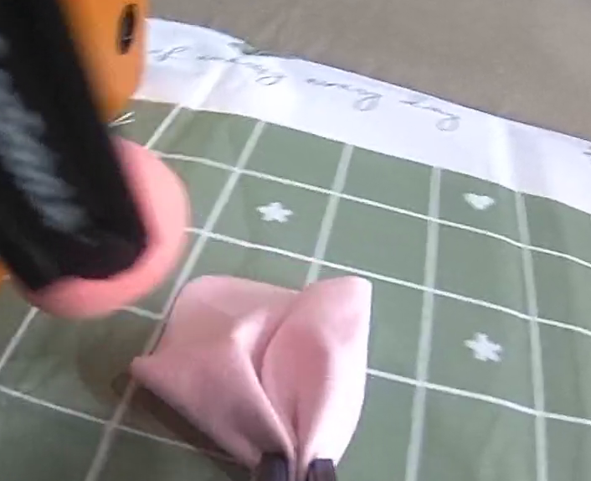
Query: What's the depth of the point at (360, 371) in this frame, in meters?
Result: 0.173 m.
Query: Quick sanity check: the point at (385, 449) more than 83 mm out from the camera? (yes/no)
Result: Yes.
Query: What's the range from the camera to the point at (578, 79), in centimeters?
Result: 46.7 cm.
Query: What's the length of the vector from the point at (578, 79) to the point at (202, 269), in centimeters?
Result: 38.2 cm.
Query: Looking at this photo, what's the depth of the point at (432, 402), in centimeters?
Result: 20.3 cm.
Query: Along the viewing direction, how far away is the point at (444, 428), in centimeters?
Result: 19.5 cm.
